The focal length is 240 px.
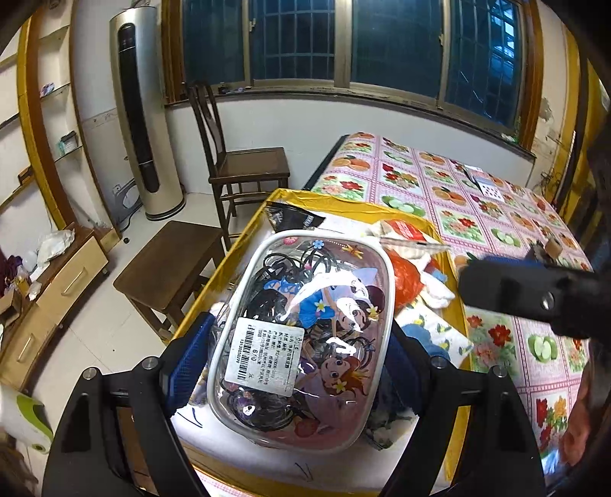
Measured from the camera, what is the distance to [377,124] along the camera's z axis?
119.7cm

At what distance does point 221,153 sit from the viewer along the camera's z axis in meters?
1.236

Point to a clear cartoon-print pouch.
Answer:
(302,337)

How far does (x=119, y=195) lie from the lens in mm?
1538

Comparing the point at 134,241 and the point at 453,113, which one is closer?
the point at 453,113

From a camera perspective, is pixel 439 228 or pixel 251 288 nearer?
pixel 251 288

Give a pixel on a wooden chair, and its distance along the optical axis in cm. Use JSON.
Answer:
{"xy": [244, 168], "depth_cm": 117.4}

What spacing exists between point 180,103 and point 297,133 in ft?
3.173

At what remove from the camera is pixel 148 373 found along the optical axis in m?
0.062

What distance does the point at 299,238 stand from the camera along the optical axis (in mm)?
107

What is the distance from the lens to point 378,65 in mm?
1044

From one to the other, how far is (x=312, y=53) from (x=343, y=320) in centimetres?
173.1

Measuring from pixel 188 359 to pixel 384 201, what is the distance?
39.1 cm

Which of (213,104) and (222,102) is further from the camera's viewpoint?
(222,102)

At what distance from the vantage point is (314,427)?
0.232ft

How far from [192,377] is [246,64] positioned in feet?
5.755

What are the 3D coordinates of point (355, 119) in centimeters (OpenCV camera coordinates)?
(36.7, -78.6, 122.3)

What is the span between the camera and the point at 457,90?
0.920 meters

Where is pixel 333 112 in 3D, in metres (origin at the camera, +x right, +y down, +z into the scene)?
(0.241, -0.835, 1.234)
